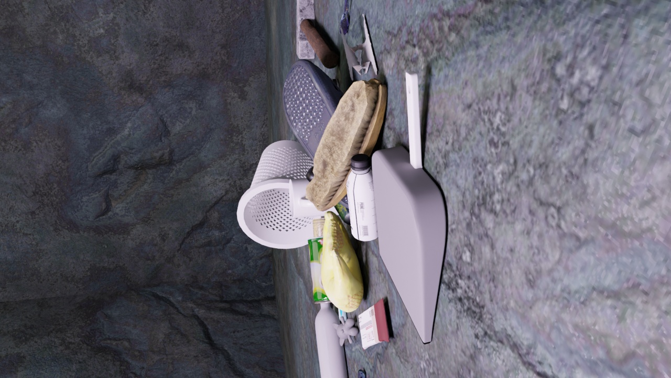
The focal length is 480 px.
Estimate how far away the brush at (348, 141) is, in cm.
61.8
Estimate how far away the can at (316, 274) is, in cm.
88.2
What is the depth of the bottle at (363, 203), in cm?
61.1
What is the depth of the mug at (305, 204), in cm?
89.0
